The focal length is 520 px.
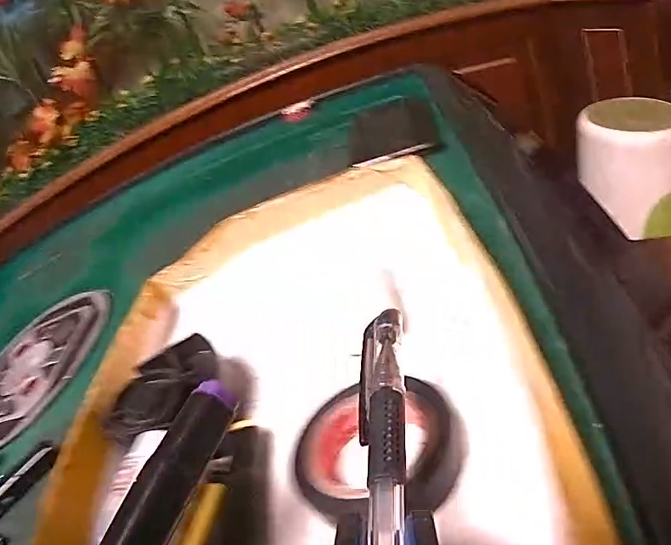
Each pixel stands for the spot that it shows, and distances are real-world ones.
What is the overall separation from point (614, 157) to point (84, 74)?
1.345 m

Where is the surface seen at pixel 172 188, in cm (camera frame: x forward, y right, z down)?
(62.0, -19.9, -11.0)

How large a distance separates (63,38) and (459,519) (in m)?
1.573

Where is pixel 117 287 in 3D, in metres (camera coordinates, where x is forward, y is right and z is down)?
(0.441, -0.195, 0.006)

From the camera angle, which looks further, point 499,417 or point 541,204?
point 541,204

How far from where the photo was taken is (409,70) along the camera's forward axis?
2.168ft

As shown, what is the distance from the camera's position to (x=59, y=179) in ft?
4.646

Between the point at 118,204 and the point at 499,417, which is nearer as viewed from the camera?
the point at 499,417

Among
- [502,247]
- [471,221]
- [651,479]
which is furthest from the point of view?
[471,221]

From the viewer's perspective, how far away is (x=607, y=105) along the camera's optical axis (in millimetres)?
1059

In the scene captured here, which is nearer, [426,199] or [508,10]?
[426,199]

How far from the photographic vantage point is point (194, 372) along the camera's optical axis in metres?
0.228

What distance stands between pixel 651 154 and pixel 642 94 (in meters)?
0.365

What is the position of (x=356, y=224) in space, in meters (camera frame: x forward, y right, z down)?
(0.295, 0.011, -0.027)

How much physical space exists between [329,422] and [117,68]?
1.449m

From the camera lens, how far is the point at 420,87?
0.583 metres

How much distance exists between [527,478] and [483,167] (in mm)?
250

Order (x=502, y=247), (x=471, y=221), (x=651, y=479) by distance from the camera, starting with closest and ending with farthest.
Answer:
(x=651, y=479), (x=502, y=247), (x=471, y=221)

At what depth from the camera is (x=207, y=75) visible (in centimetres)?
134.2

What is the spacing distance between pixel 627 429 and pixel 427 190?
157 mm

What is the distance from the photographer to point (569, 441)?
10.7cm

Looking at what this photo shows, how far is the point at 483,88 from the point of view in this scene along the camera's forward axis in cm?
128.3

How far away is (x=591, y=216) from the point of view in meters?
0.268
